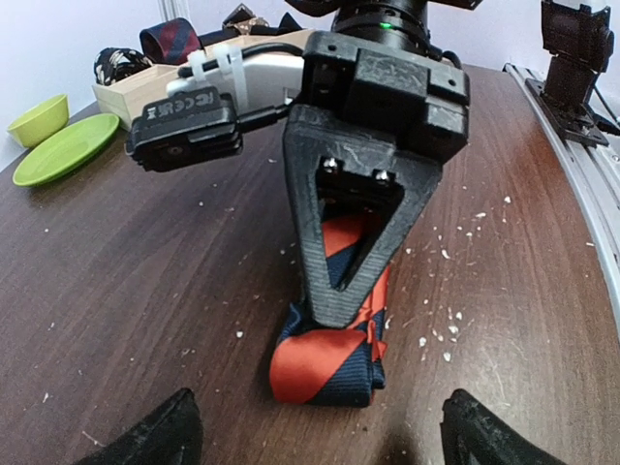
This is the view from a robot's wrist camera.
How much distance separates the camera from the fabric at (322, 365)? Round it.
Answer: approximately 11 cm
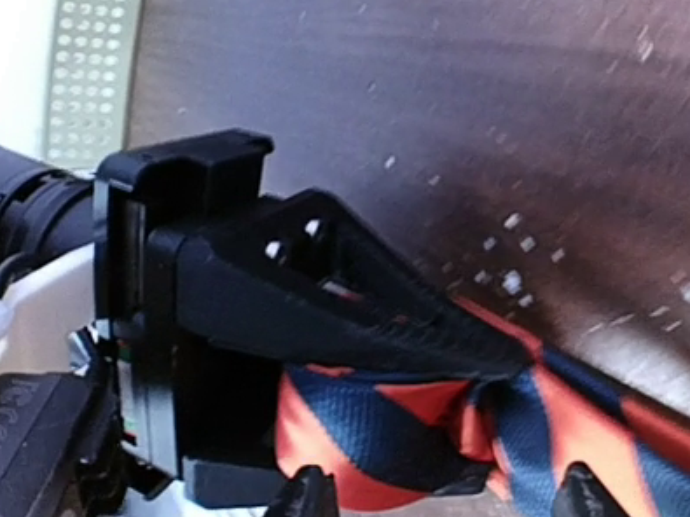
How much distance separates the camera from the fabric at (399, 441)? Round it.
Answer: approximately 12 cm
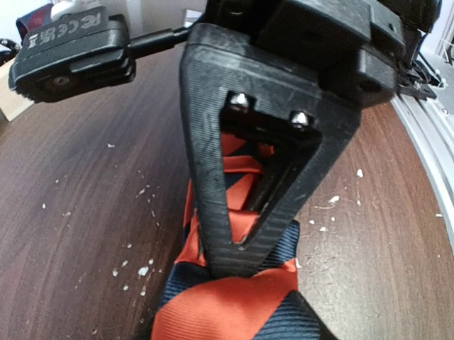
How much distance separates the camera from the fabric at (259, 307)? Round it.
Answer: approximately 6 cm
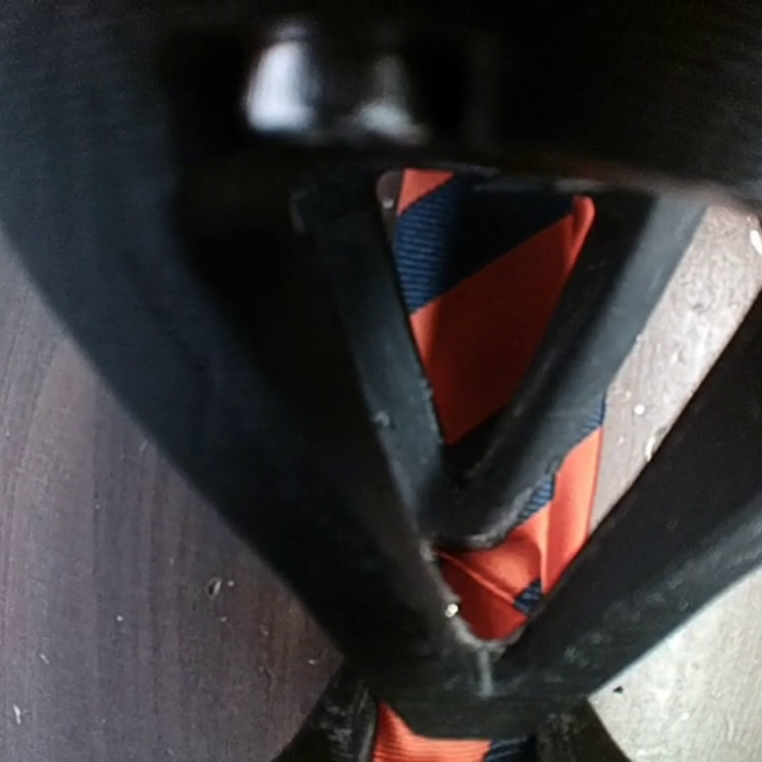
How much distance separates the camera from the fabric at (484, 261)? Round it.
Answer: approximately 10 cm
